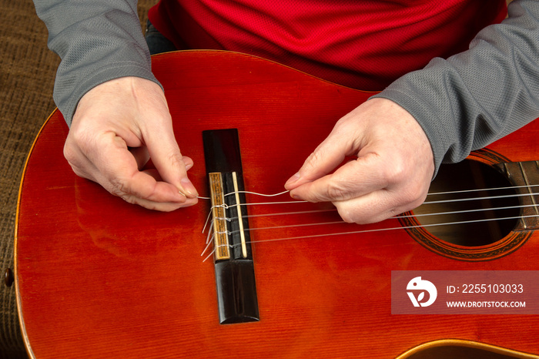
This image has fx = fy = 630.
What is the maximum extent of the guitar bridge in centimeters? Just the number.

15.6

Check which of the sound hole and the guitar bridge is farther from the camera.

sound hole

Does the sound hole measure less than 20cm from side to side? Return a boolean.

true

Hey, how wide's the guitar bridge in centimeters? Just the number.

2.8

